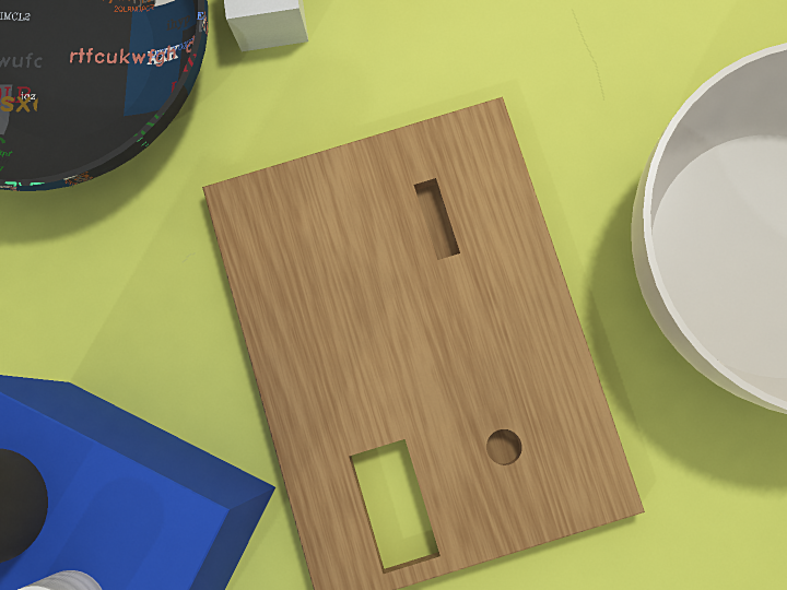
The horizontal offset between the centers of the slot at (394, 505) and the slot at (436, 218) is 11 centimetres.
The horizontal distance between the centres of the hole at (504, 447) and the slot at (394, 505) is 5 centimetres.
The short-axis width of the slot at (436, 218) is 1 centimetre.
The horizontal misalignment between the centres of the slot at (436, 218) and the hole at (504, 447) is 9 centimetres.
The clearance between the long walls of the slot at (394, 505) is 2 centimetres.
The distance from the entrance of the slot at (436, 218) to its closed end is 1 centimetre.
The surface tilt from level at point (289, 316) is 0 degrees.
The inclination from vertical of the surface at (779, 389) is 29 degrees.
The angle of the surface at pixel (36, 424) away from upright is 90 degrees.
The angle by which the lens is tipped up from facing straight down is 9 degrees.
